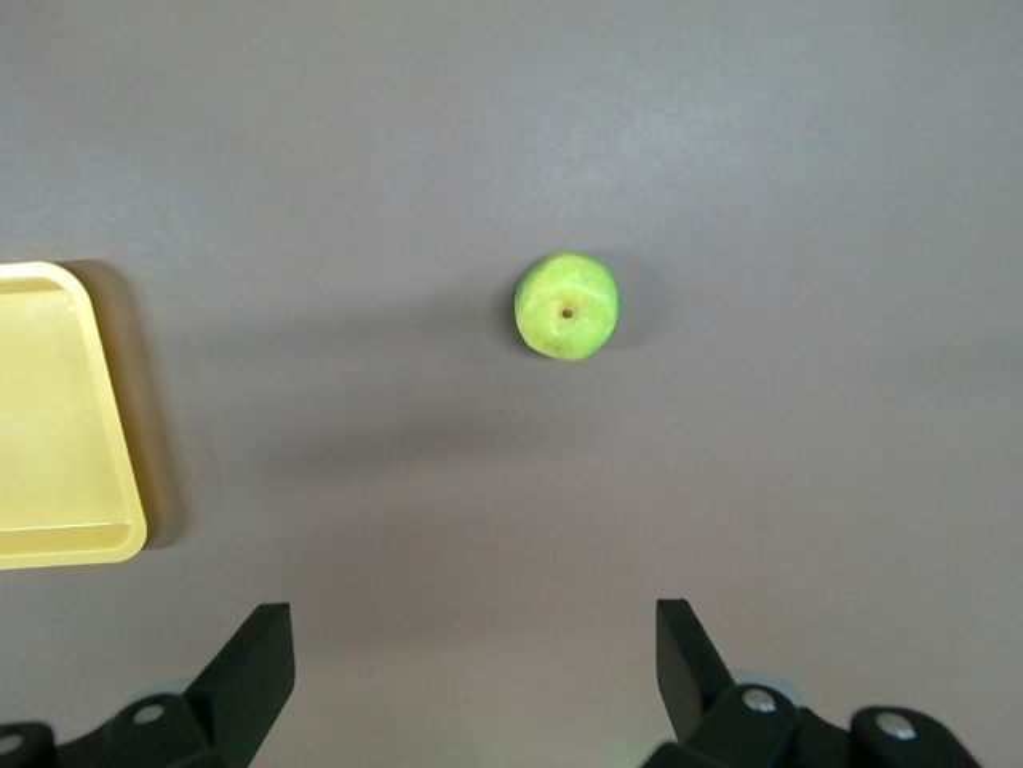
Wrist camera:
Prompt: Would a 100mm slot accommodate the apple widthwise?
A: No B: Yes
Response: B

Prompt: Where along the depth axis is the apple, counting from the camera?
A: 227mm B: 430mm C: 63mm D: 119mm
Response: B

